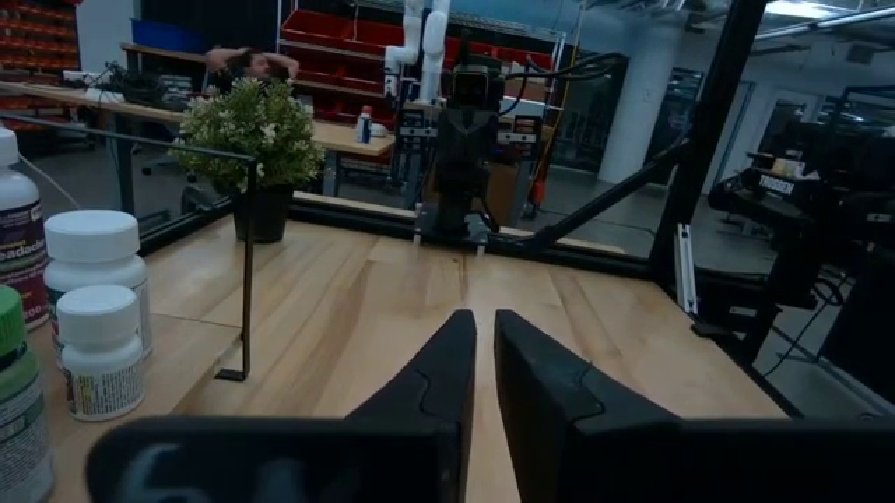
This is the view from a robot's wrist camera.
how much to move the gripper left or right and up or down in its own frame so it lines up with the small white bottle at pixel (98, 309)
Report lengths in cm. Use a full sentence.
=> In the end effector's frame, pointing the fingers straight at the small white bottle at pixel (98, 309) calls for a shift of 18.9 cm to the left and 4.8 cm down.
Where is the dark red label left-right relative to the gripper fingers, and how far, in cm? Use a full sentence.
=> The lateral shift required before the jaws line up with the dark red label is 28.2 cm to the left.
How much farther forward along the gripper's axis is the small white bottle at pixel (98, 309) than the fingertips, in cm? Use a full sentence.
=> The axial distance from the jaws to the small white bottle at pixel (98, 309) is 10.8 cm.
